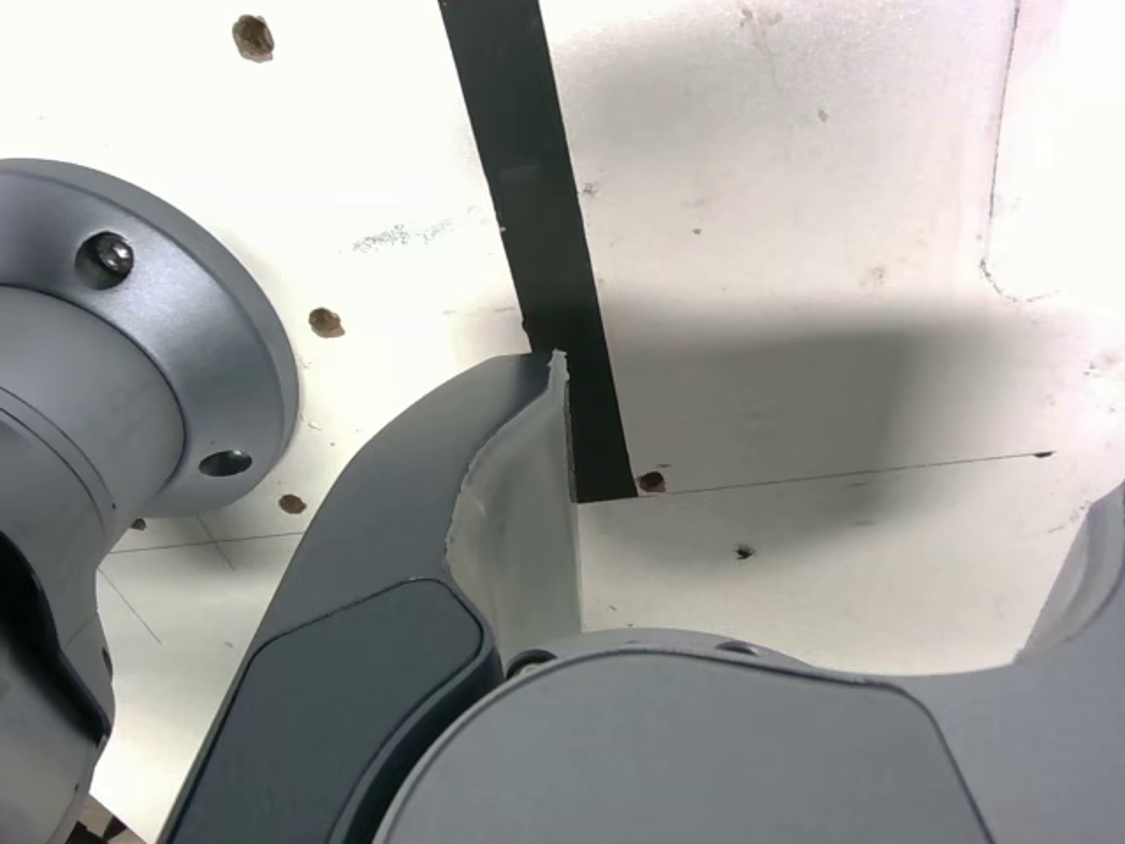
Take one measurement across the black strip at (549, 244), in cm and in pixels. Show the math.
Physical size ≈ 1.9 cm
Edge pixels: (507, 255), (584, 236)
Size in the image = √((584 − 507)² + (255 − 236)²) = 79 px
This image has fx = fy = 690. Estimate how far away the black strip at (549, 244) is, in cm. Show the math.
Depth = focal length × physical size ÷ size in the image = 690 × 1.9 ÷ 79 = 16.6 cm
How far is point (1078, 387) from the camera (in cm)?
18.1
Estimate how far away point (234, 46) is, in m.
0.14
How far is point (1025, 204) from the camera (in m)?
0.15
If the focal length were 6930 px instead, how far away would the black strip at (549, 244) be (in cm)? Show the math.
Depth = focal length × physical size ÷ size in the image = 6930 × 1.9 ÷ 79 = 166.7 cm
